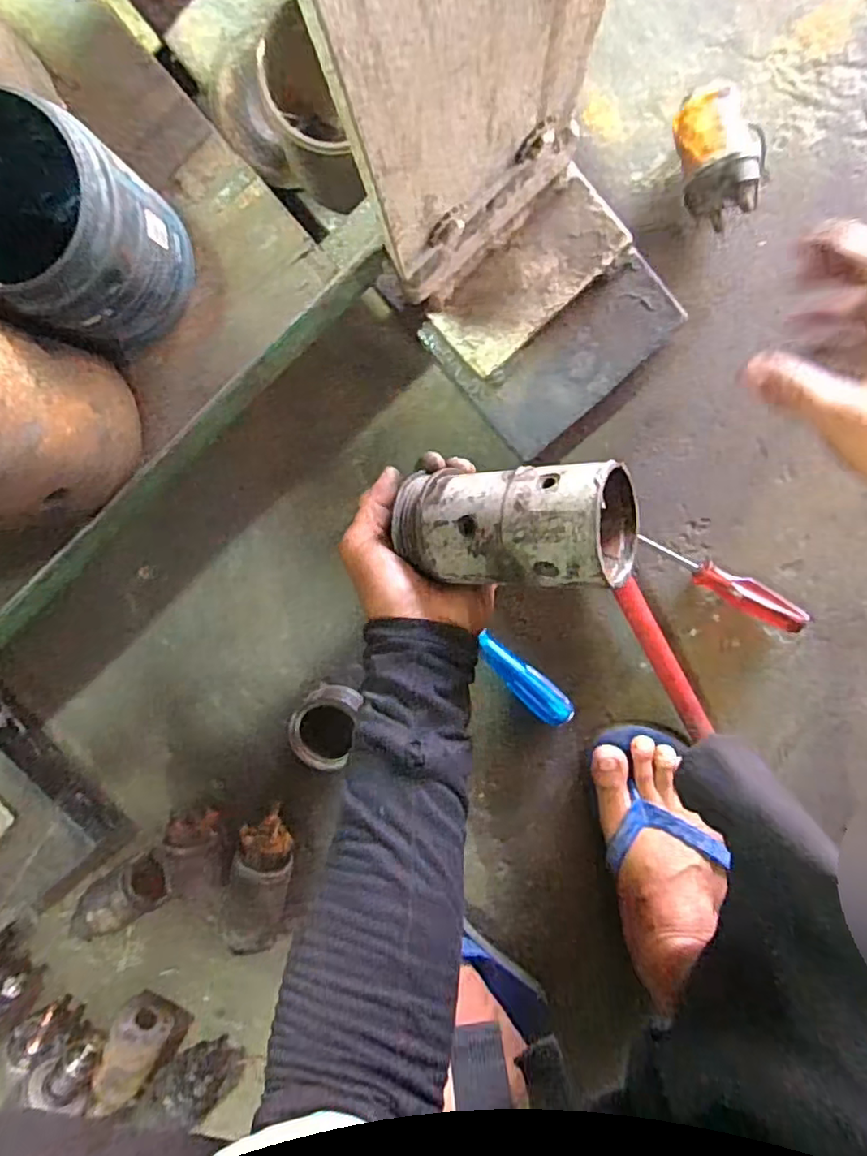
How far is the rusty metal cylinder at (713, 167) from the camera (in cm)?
42.7
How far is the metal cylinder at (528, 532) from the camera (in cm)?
34.4
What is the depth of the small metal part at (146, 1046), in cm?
58.8
